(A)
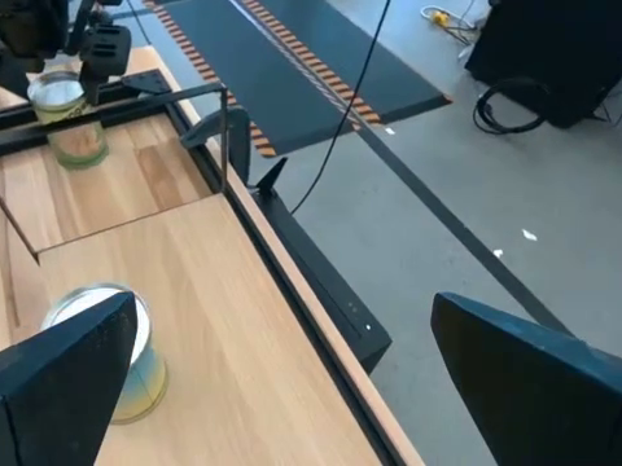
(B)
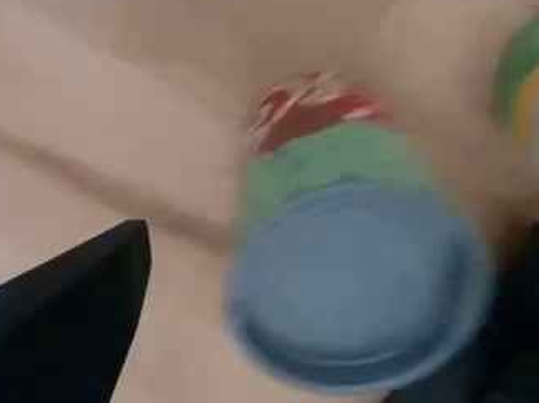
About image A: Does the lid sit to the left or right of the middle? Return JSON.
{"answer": "left"}

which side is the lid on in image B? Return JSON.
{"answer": "right"}

